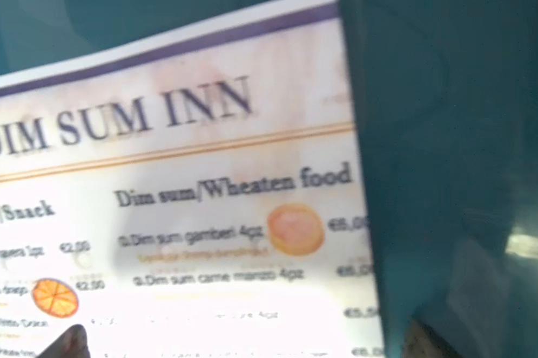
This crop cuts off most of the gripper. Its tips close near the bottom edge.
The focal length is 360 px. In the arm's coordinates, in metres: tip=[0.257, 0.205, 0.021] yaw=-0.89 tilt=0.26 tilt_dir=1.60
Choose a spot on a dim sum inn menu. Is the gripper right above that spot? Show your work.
Dim sum inn menu: at (129, 190)
Spot straight below the gripper: (252, 329)
Gap right in the image: about -0.032 m
Gap up in the image: about 0.038 m
Image right, in the arm's axes = (cos(yaw), sin(yaw)) = (cos(-0.89), sin(-0.89)) = (0.629, -0.777)
Image up, in the arm's axes = (-sin(yaw), cos(yaw)) = (0.777, 0.629)
Move = gap right * image right + gap up * image up = -0.032 * (0.629, -0.777) + 0.038 * (0.777, 0.629) = (0.009, 0.049) m
Goal = tip + move = (0.257, 0.205) + (0.009, 0.049) = (0.266, 0.254) m
Distance to move = sqrt(0.009^2 + 0.049^2) = 0.050 m
Lined up (within 0.02 m)? 0.050 >= 0.02, so no
